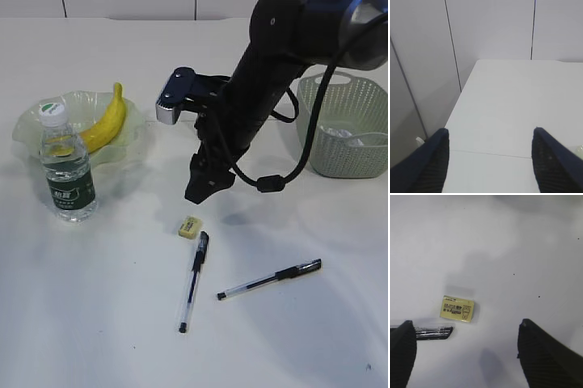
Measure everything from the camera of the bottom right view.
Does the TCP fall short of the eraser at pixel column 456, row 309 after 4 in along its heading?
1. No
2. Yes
1.
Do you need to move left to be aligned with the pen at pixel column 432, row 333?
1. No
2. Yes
2.
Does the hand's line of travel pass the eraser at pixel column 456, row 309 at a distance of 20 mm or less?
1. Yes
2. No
2.
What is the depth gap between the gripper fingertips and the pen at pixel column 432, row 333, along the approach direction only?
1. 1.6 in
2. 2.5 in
2.
